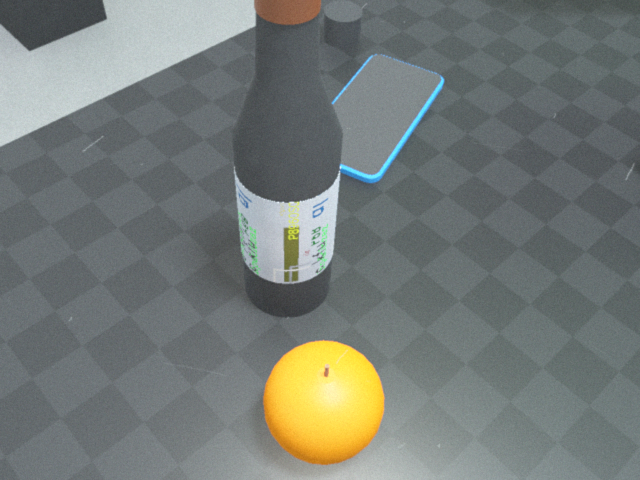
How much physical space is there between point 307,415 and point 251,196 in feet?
0.395

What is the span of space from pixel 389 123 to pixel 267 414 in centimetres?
29.2

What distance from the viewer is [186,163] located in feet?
1.750

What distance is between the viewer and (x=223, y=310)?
1.466ft

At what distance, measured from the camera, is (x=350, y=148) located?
54.0 centimetres

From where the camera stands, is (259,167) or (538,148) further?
(538,148)

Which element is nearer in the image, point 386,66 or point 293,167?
point 293,167

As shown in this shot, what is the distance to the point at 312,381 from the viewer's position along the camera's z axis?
34.8 cm

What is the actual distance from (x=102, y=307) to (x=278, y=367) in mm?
149

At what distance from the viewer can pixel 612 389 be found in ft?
1.380

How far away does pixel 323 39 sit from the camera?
0.648 meters

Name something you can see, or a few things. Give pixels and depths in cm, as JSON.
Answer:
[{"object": "bottle", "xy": [287, 164], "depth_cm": 33.6}]

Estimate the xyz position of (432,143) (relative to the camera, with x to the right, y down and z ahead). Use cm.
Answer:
(9.5, -8.2, 55.9)

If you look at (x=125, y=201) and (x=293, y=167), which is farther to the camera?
(x=125, y=201)

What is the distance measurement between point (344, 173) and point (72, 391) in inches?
10.14

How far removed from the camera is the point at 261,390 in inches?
16.18

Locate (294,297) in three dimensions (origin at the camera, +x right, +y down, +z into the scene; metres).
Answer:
(-0.016, 0.037, 0.427)

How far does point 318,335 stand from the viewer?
0.437 meters
